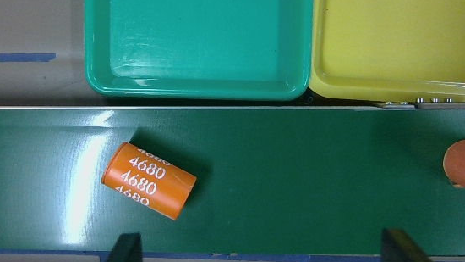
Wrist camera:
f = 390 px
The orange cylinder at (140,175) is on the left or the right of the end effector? Left.
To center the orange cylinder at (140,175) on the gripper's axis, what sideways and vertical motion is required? Left 9.8cm / down 4.1cm.
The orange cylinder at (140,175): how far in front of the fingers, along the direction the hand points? 21.3cm.
